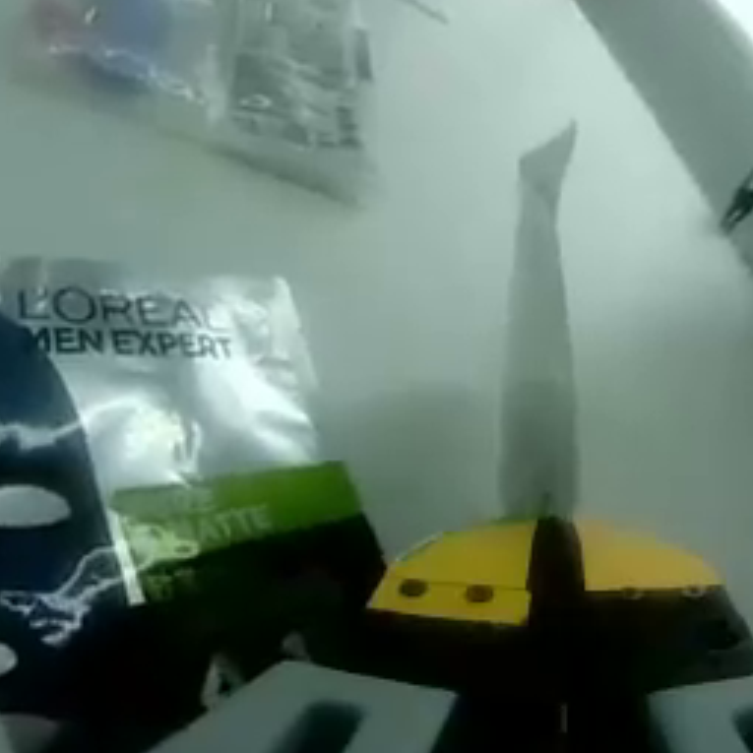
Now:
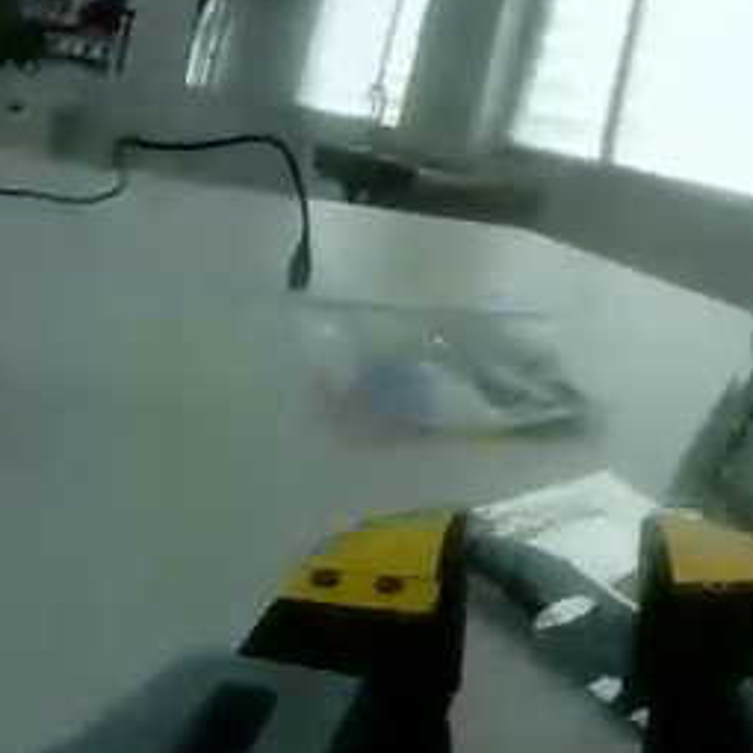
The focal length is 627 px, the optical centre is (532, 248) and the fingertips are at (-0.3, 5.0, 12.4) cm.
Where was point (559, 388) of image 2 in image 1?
[341, 123]
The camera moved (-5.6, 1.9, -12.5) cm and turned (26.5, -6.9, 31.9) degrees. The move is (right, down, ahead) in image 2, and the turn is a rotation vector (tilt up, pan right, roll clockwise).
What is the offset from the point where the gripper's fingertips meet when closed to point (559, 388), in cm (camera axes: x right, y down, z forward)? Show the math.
In image 1: (341, 123)
Lens distortion: small
Without the rotation = (341, 123) rotated by (-26.5, 6.9, -31.9) degrees = (455, 507)
Parallax in y = 507 - 388 = 119 px
Pixels from centre = 507 - 248 = 259 px
Depth = (focal length · move down - pixels from centre · move ahead) / parallax = (627 · 1.9 - 259 · (-12.5)) / 119 = (1191.3 - (-3237.5)) / 119 = 4428.8 / 119 = 37.2 cm
Right of the camera = (x - centre x) · depth / focal length = (559 - 532) · 37.2 / 627 = 1.6 cm
Down from the camera = (y - centre y) · depth / focal length = (388 - 248) · 37.2 / 627 = 8.3 cm
Offset = (right, down, depth) - fingertips = (1.6, 8.3, 37.2) - (-0.3, 5.0, 12.4) = (1.9, 3.3, 24.8) cm
Would closing now pinch that exact spot? no
